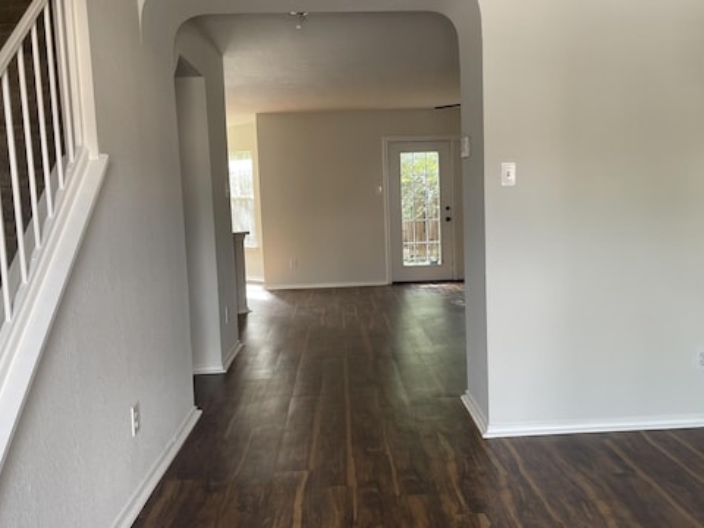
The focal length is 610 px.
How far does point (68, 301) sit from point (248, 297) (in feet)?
19.0

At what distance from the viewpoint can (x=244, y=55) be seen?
487cm

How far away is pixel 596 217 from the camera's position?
291 cm

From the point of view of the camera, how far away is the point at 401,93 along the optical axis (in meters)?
6.87

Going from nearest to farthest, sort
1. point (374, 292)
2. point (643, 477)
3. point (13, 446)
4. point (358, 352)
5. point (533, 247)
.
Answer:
point (13, 446) → point (643, 477) → point (533, 247) → point (358, 352) → point (374, 292)

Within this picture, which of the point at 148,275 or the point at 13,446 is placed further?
the point at 148,275

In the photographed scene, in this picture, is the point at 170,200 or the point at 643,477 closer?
the point at 643,477

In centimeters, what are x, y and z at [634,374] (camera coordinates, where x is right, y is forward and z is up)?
(141, 297, -55)

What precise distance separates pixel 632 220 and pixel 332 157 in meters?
5.66

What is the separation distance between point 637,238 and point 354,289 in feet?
17.3

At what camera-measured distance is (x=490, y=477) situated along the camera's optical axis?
2.55 metres

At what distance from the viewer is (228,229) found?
479 cm

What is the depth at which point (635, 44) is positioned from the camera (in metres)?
2.82

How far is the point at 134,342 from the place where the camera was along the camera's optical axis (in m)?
2.49

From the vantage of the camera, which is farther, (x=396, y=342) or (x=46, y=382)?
(x=396, y=342)

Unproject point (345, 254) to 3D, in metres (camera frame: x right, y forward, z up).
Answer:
(-0.08, 8.35, 0.13)

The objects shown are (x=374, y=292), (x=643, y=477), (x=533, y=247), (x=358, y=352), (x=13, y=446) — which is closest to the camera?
(x=13, y=446)

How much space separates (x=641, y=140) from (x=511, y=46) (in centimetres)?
78

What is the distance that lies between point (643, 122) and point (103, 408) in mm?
2636

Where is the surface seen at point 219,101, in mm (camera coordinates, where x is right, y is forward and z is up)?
(-974, 4586, 1197)

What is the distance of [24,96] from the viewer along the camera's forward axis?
1873mm

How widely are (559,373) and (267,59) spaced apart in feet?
11.4

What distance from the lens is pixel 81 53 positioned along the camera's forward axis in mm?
2140
